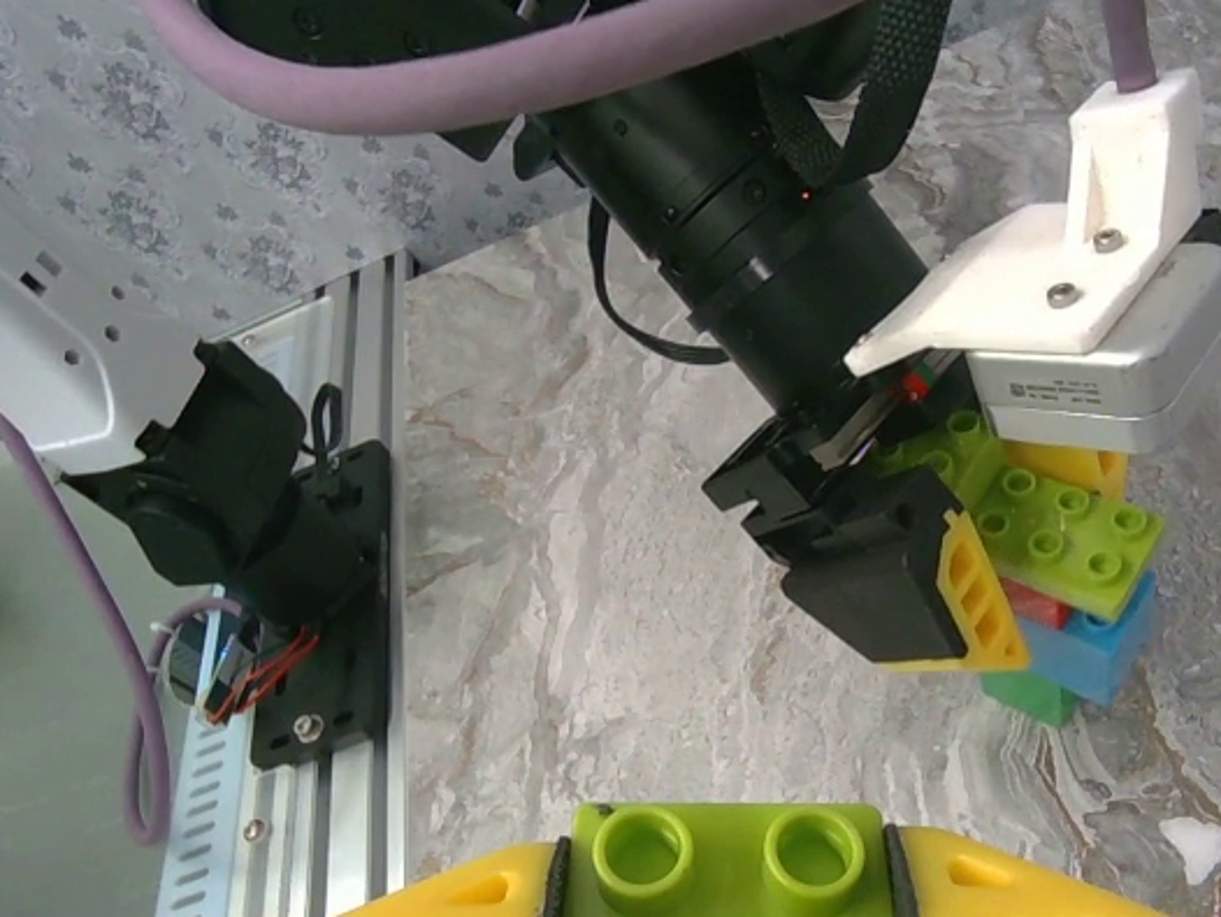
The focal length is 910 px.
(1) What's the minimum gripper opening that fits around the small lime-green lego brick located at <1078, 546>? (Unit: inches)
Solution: 1.2 in
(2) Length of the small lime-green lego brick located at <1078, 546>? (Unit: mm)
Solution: 46 mm
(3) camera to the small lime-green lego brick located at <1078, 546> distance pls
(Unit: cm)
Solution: 24.7 cm
